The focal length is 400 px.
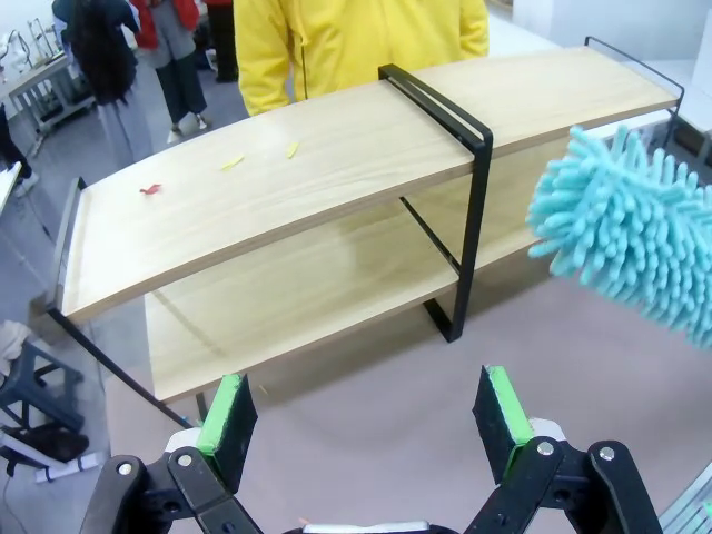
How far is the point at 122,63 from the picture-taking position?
191.0 centimetres

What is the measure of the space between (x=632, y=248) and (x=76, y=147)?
13.979ft

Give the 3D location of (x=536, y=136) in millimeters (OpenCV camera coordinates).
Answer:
(183, -138, 365)

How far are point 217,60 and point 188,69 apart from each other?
63.1cm

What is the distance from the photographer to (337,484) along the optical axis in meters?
0.496

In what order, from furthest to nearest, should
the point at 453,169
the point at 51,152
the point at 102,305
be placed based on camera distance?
1. the point at 51,152
2. the point at 453,169
3. the point at 102,305

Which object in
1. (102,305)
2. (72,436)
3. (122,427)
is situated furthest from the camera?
(72,436)

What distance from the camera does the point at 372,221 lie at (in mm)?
568

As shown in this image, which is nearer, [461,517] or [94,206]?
[94,206]

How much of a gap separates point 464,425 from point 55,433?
162.4cm

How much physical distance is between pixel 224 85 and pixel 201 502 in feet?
12.907

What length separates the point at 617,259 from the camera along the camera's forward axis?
0.201 m

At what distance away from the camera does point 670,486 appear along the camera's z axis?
15.97 inches

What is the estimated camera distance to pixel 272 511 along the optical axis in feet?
1.567

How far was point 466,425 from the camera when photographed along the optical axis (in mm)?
528

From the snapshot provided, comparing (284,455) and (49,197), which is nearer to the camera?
(284,455)

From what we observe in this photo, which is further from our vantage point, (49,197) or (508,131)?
(49,197)

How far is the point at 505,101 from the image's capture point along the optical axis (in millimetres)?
409

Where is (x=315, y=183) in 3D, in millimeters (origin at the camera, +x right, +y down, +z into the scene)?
(-35, -79, 349)

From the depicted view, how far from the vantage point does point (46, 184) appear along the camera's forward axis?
9.200 feet

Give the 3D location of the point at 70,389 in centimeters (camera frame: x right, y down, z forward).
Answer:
(-127.4, 52.3, 143.7)

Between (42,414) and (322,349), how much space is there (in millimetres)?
1670

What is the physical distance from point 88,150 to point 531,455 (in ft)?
13.130
